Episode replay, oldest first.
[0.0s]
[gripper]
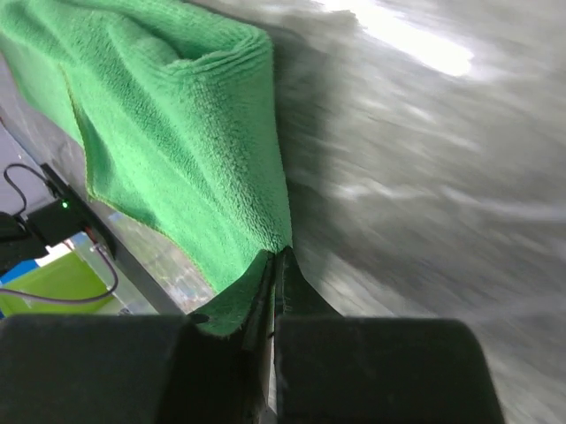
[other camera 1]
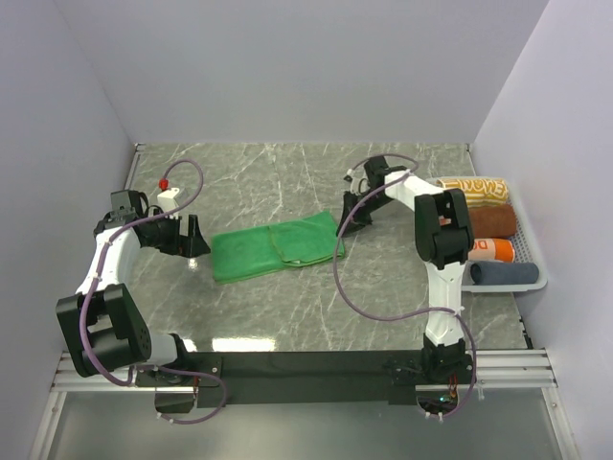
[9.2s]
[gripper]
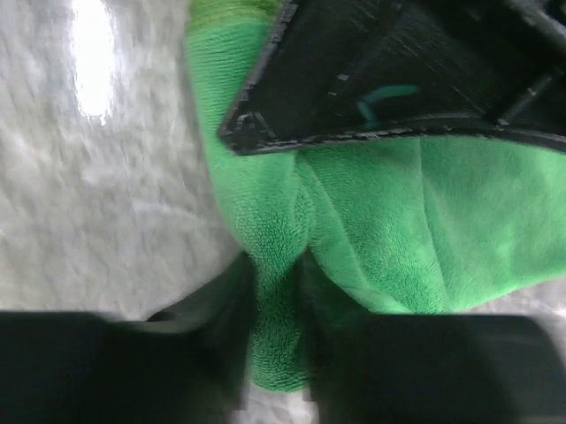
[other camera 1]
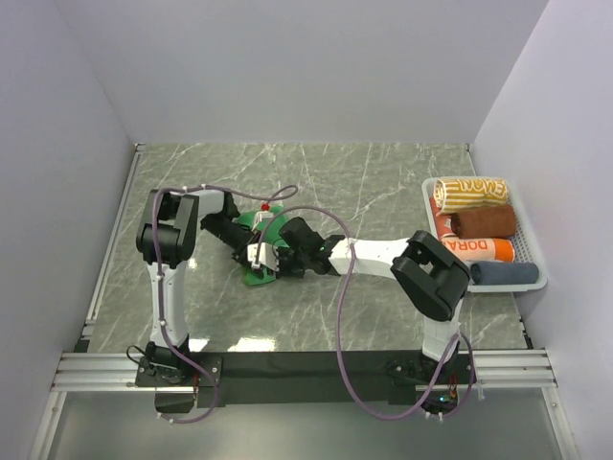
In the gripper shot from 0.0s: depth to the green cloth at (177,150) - 161 millimeters.
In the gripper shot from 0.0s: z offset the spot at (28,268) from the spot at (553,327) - 972 millimeters.
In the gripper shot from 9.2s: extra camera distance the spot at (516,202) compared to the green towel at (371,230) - 23 millimeters.
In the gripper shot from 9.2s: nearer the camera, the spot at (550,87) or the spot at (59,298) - The spot at (550,87).
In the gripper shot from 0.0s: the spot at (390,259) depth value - 130 millimeters.
